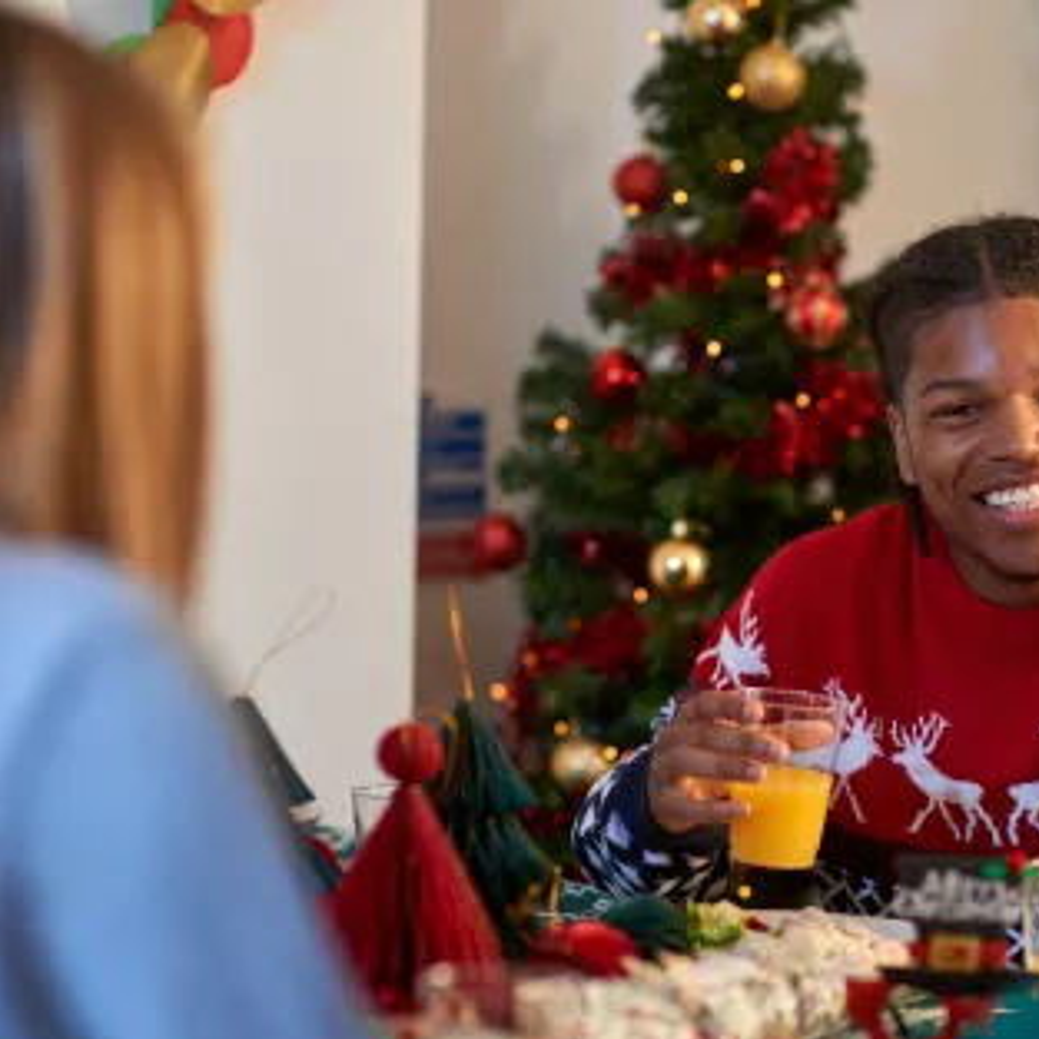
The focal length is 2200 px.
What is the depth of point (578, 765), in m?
4.062
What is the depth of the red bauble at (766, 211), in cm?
407.0
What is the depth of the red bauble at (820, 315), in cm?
403.1
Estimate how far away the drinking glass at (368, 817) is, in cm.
155.6
